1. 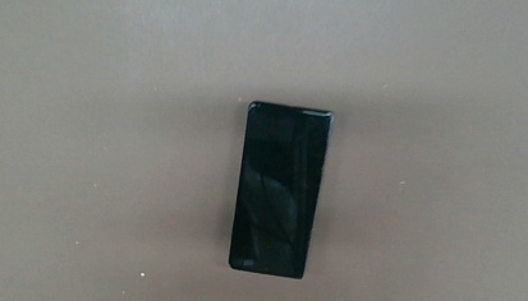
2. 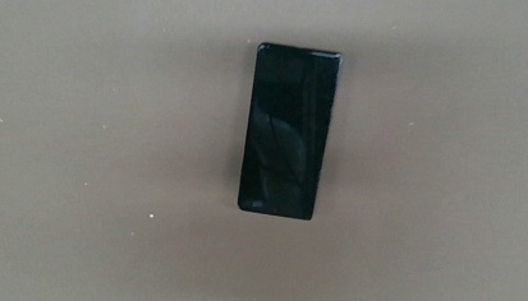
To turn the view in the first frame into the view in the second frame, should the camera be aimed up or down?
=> Down
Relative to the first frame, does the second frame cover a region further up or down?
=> Down
